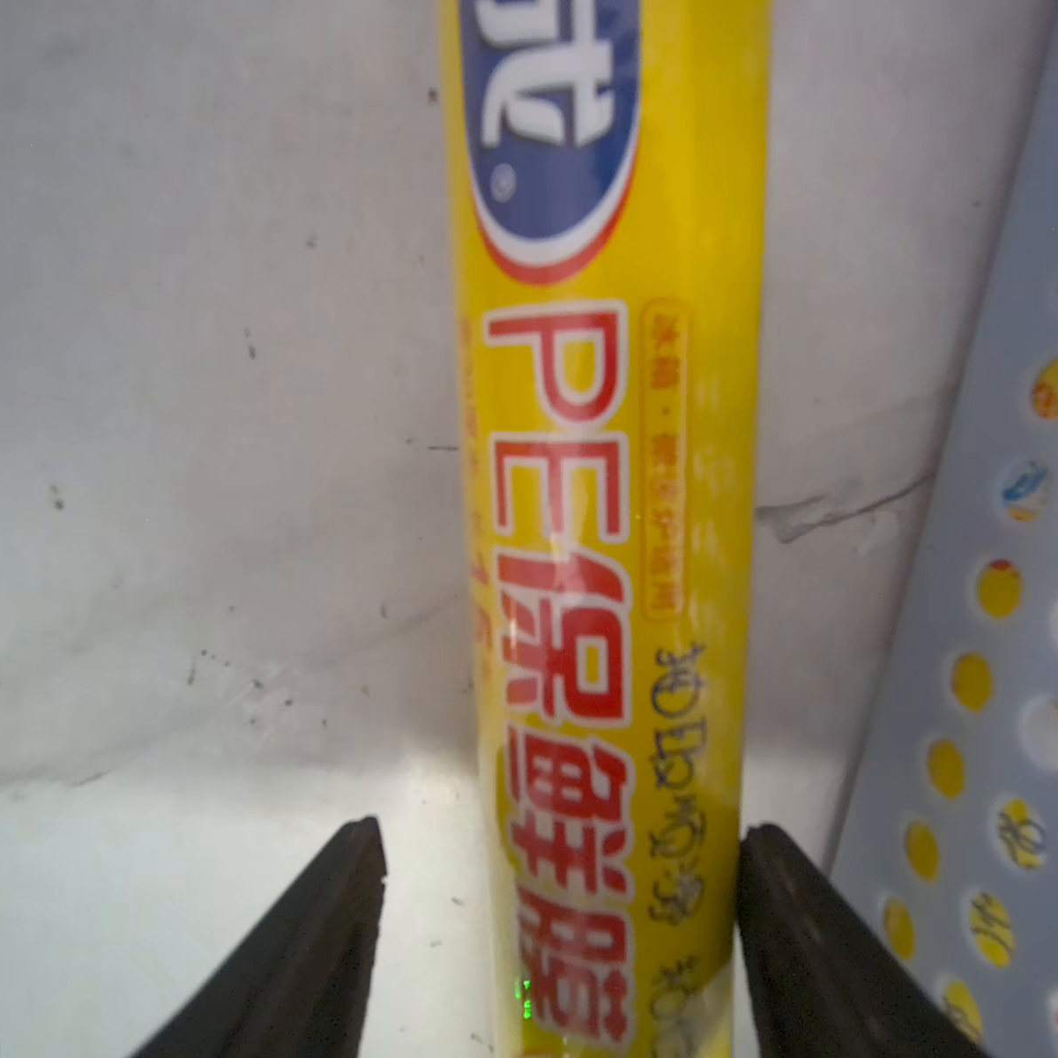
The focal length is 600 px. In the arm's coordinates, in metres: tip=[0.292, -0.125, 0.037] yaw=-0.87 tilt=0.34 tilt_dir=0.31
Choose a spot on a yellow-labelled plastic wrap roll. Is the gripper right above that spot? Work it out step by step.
Yellow-labelled plastic wrap roll: at (607, 100)
Where the gripper would land: (569, 858)
Gap right in the picture ≈ 0.001 m
Gap up in the picture ≈ 0.094 m
Picture right, in the arm's axes = (cos(yaw), sin(yaw)) = (cos(-0.87), sin(-0.87)) = (0.645, -0.764)
Picture up, in the arm's axes = (-sin(yaw), cos(yaw)) = (0.764, 0.645)
Move = gap right × picture right + gap up × picture up = 0.001 × (0.645, -0.764) + 0.094 × (0.764, 0.645) = (0.072, 0.060) m
Goal = tip + move = (0.292, -0.125) + (0.072, 0.060) = (0.364, -0.065) m
Length of the move = √(0.072² + 0.060²) = 0.094 m
Lined up (within 0.02 m)? 0.094 ≥ 0.02, so no
